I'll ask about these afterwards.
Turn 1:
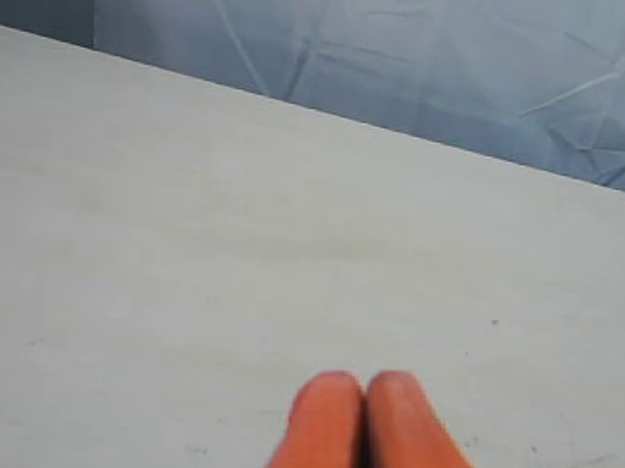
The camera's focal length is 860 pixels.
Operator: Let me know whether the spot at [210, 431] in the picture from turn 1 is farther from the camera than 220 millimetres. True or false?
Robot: True.
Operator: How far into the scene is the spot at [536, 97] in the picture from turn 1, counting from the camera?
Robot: 718 millimetres.
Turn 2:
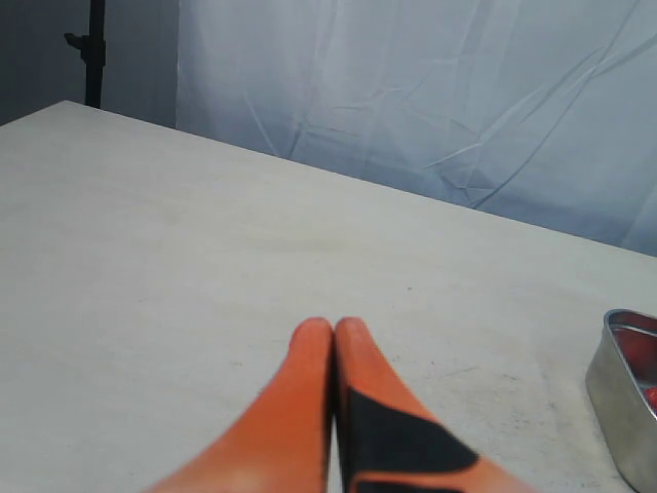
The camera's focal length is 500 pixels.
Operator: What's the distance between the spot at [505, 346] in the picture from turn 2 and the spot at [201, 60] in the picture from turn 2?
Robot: 547 millimetres.
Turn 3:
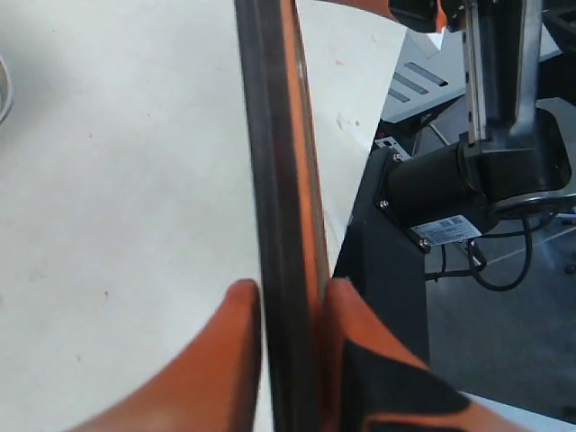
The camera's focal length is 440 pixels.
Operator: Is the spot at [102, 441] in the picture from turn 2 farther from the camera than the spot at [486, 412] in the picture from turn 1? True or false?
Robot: False.
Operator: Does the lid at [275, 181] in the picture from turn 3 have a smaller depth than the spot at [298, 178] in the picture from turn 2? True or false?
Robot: True.
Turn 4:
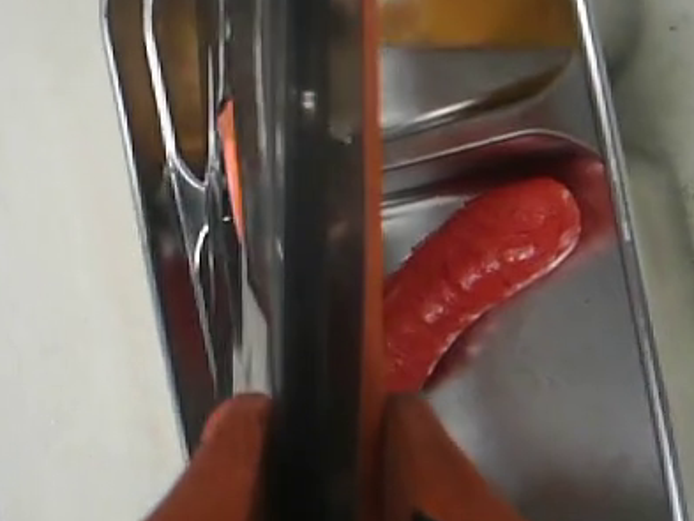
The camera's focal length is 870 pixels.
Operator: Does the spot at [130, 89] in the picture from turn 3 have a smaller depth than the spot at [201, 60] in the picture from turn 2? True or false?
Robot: True.
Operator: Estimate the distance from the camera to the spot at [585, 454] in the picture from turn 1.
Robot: 405 millimetres.
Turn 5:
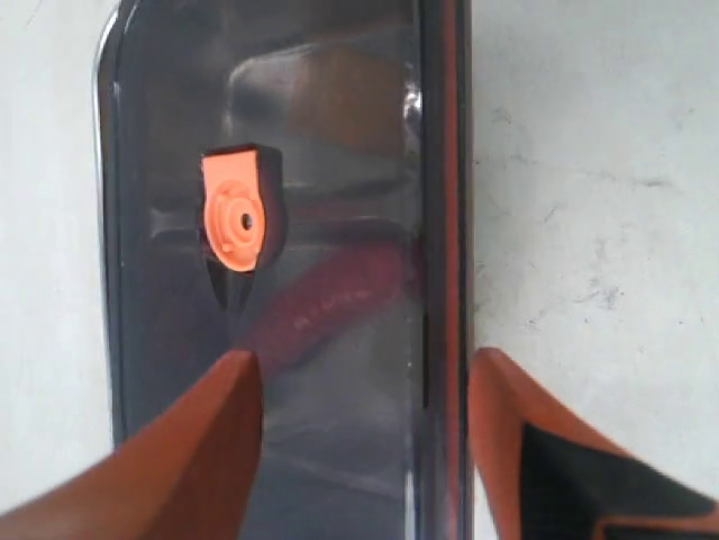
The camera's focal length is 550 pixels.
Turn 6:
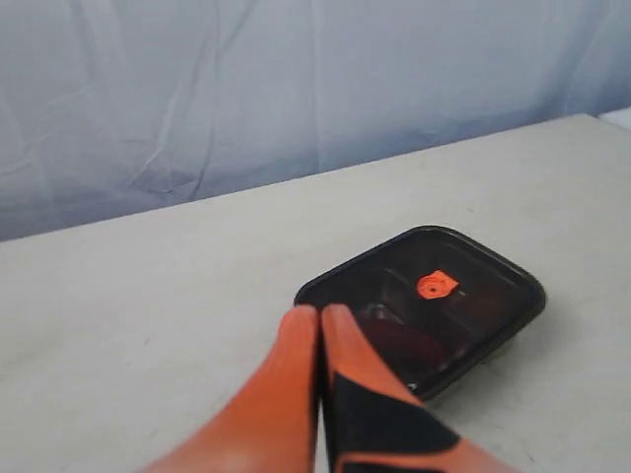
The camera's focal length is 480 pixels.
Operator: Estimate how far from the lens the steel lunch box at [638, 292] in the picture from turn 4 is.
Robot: 226 millimetres.
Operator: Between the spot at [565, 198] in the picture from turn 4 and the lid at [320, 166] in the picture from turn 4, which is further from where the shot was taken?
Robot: The spot at [565, 198] in the picture from turn 4.
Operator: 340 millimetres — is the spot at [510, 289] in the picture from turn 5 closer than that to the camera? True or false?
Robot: True.
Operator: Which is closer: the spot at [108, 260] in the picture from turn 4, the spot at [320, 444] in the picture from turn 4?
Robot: The spot at [320, 444] in the picture from turn 4.
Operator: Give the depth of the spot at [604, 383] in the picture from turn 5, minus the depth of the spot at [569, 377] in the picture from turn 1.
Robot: -266 millimetres.
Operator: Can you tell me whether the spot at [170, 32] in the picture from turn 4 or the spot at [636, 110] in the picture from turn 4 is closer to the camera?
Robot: The spot at [636, 110] in the picture from turn 4.
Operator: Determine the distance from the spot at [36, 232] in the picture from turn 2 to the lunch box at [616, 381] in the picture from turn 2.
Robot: 467 millimetres.
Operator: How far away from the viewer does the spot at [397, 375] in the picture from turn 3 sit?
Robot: 73 millimetres.
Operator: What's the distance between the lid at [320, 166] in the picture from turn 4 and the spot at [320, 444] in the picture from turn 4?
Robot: 29 millimetres.
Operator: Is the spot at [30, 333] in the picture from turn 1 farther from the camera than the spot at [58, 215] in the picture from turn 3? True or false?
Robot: True.
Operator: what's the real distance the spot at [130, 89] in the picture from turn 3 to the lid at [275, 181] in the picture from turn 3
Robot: 275 millimetres.
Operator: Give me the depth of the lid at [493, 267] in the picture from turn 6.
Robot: 516 millimetres.
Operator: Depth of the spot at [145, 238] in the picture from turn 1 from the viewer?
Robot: 483 millimetres.
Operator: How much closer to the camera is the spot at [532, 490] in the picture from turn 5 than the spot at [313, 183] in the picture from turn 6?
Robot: 664 millimetres.
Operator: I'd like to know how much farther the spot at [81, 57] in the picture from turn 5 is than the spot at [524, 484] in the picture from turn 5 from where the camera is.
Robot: 243 millimetres.
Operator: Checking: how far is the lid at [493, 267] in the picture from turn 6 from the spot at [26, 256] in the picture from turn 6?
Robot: 538 millimetres.
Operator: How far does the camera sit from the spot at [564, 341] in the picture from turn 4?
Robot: 242 millimetres.
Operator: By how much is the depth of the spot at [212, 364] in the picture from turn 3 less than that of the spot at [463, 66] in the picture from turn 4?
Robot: 167 millimetres.
